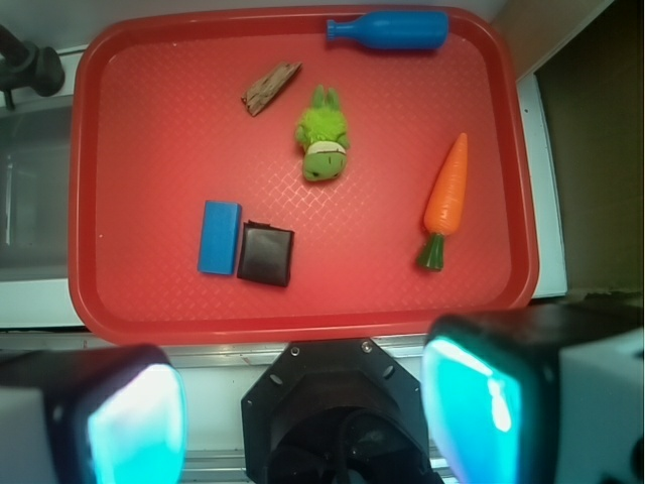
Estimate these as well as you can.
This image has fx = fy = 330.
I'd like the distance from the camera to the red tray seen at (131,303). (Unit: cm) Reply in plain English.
Looking through the camera, the red tray seen at (131,303) is about 28.9 cm away.
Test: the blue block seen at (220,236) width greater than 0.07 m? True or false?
False.
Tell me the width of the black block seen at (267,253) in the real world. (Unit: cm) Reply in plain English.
To fit around the black block seen at (267,253), the fingers should spread 4.2 cm.
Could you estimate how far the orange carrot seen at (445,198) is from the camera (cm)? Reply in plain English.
From the viewpoint of this photo, the orange carrot seen at (445,198) is 28.3 cm away.
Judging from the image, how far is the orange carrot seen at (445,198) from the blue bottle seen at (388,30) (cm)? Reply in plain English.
The real-world distance between the orange carrot seen at (445,198) and the blue bottle seen at (388,30) is approximately 15.9 cm.
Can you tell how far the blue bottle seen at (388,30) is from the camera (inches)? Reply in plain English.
The blue bottle seen at (388,30) is at a depth of 11.3 in.
